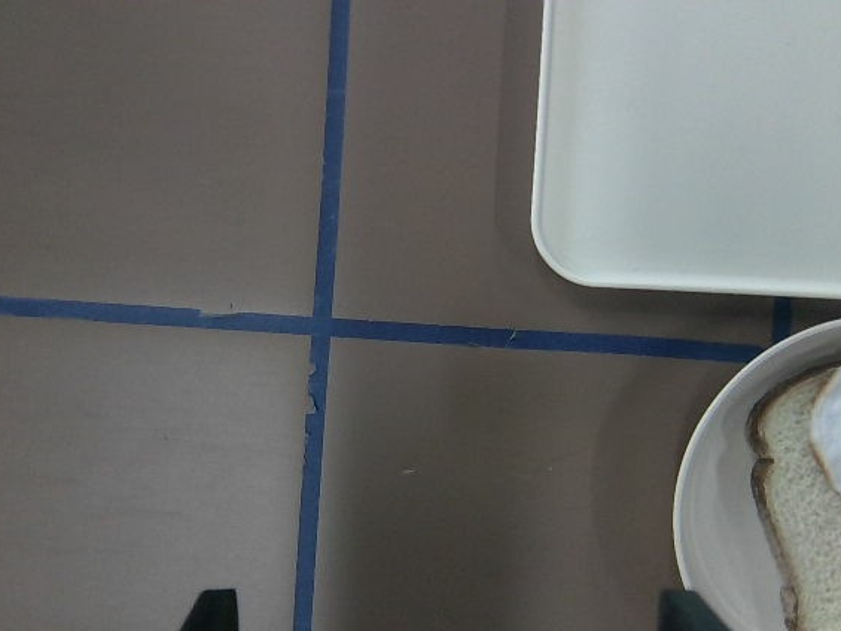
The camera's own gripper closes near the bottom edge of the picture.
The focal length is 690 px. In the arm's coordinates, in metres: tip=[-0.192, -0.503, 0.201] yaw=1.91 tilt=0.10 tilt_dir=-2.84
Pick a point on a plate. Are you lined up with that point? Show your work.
Plate: pixel (724, 557)
Going straight down, the gripper lands at: (415, 463)
Error right in the picture ≈ 0.160 m
Error up in the picture ≈ -0.050 m
Picture right, in the arm's axes = (cos(yaw), sin(yaw)) = (cos(1.91), sin(1.91)) = (-0.333, 0.943)
Picture up, in the arm's axes = (-sin(yaw), cos(yaw)) = (-0.943, -0.333)
Move = error right * picture right + error up * picture up = 0.160 * (-0.333, 0.943) + (-0.050) * (-0.943, -0.333) = (-0.006, 0.168) m
Target = tip + move = (-0.192, -0.503) + (-0.006, 0.168) = (-0.198, -0.335) m
Distance to move = sqrt((-0.006)^2 + 0.168^2) = 0.168 m
Lined up (within 0.02 m)? 0.168 >= 0.02, so no
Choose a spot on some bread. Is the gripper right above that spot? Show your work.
Bread: pixel (813, 527)
Going straight down, the gripper lands at: (415, 463)
Error right in the picture ≈ 0.199 m
Error up in the picture ≈ -0.032 m
Picture right, in the arm's axes = (cos(yaw), sin(yaw)) = (cos(1.91), sin(1.91)) = (-0.333, 0.943)
Picture up, in the arm's axes = (-sin(yaw), cos(yaw)) = (-0.943, -0.333)
Move = error right * picture right + error up * picture up = 0.199 * (-0.333, 0.943) + (-0.032) * (-0.943, -0.333) = (-0.036, 0.198) m
Target = tip + move = (-0.192, -0.503) + (-0.036, 0.198) = (-0.228, -0.305) m
Distance to move = sqrt((-0.036)^2 + 0.198^2) = 0.201 m
Lined up (within 0.02 m)? 0.201 >= 0.02, so no
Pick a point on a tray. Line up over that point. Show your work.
Tray: pixel (698, 152)
Going straight down, the gripper lands at: (415, 463)
Error right in the picture ≈ 0.147 m
Error up in the picture ≈ 0.159 m
Picture right, in the arm's axes = (cos(yaw), sin(yaw)) = (cos(1.91), sin(1.91)) = (-0.333, 0.943)
Picture up, in the arm's axes = (-sin(yaw), cos(yaw)) = (-0.943, -0.333)
Move = error right * picture right + error up * picture up = 0.147 * (-0.333, 0.943) + 0.159 * (-0.943, -0.333) = (-0.199, 0.086) m
Target = tip + move = (-0.192, -0.503) + (-0.199, 0.086) = (-0.391, -0.417) m
Distance to move = sqrt((-0.199)^2 + 0.086^2) = 0.217 m
Lined up before the move (within 0.02 m)? 0.217 >= 0.02, so no
